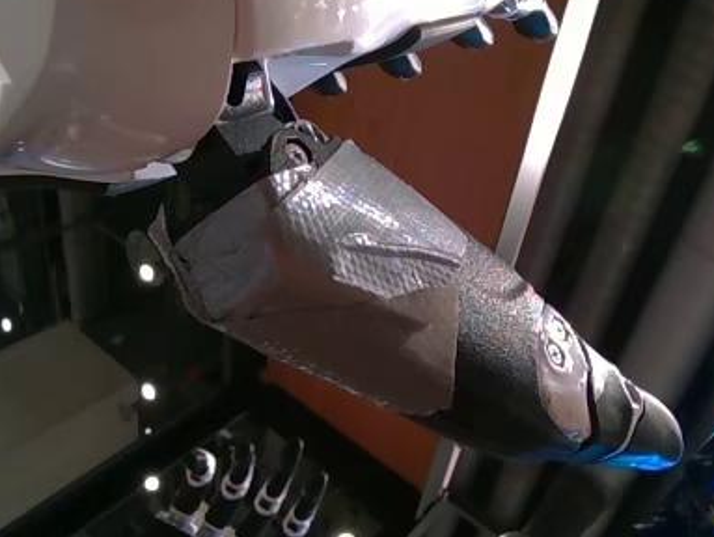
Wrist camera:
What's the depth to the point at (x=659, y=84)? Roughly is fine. 257 centimeters
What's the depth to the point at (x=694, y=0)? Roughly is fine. 240 centimeters
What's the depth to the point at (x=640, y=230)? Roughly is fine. 280 centimeters
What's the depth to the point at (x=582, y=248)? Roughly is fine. 300 centimeters
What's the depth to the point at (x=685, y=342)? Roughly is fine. 280 centimeters
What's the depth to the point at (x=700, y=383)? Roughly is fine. 288 centimeters
